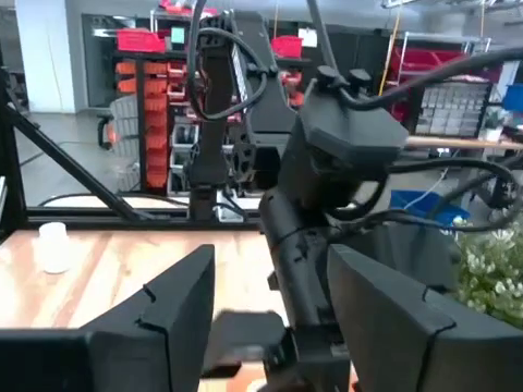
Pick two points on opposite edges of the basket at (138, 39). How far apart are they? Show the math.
Physical size ≈ 28.3 cm
Opposite edges: (118, 40), (160, 40)
Size in pixels = 160 - 118 = 42 px
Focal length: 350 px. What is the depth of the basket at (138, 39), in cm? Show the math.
Depth = focal length * physical size / size in pixels = 350 * 28.3 / 42 = 235.8 cm
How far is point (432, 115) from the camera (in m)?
2.411
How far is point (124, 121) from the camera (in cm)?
259.7
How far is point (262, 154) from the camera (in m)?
0.279
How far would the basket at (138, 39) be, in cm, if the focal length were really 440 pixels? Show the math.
Depth = focal length * physical size / size in pixels = 440 * 28.3 / 42 = 296.5 cm
